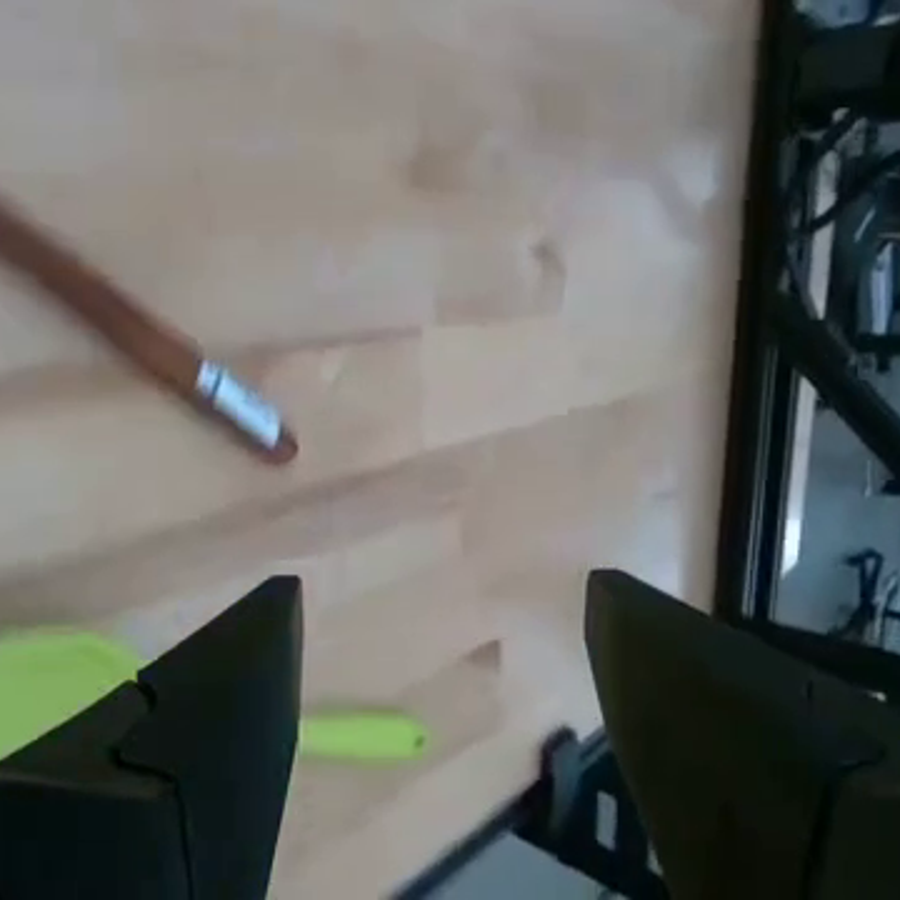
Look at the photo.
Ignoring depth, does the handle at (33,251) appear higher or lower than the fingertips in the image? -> higher
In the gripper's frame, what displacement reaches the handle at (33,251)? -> left by 8.6 centimeters, then up by 3.7 centimeters, then forward by 9.2 centimeters
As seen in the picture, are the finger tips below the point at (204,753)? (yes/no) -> no
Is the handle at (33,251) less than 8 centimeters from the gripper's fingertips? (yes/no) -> no
